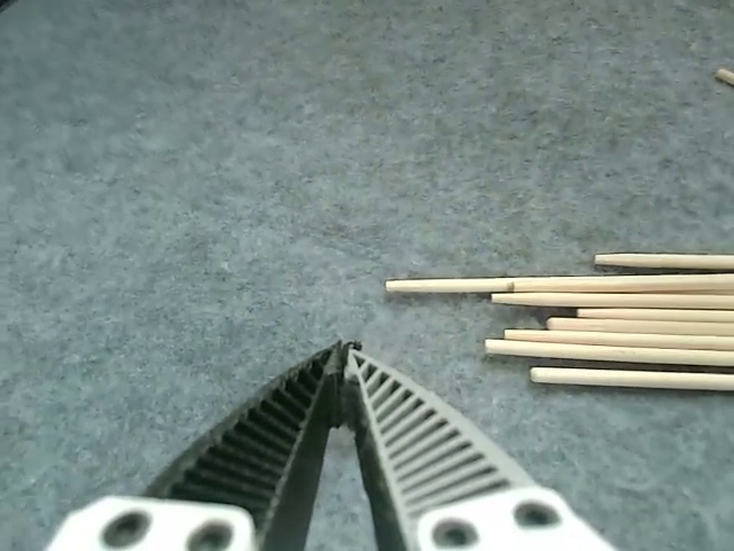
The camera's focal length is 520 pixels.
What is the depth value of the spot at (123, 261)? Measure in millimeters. 238 millimeters
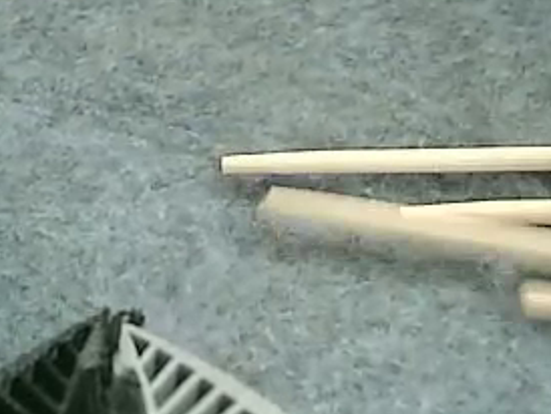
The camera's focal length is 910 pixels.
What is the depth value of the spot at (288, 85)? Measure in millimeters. 237 millimeters
